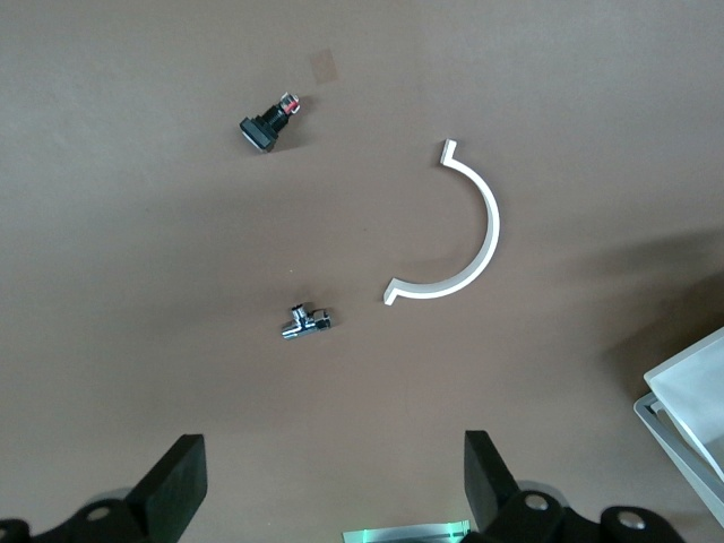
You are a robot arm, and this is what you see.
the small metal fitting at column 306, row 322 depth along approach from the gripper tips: 36 centimetres
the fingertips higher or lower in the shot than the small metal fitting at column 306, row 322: lower
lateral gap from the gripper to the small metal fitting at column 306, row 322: left 6 centimetres
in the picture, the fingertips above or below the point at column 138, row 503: above
